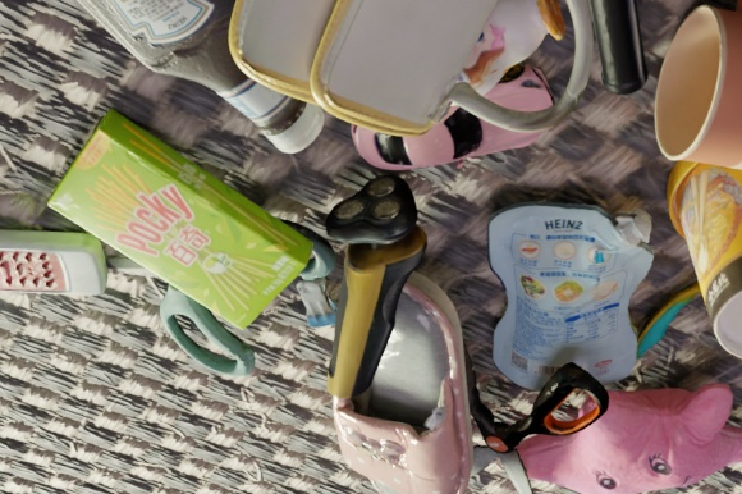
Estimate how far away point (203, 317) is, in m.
0.82
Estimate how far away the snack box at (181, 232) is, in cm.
76.2
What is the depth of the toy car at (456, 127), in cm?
70.1
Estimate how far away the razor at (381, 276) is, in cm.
78.2
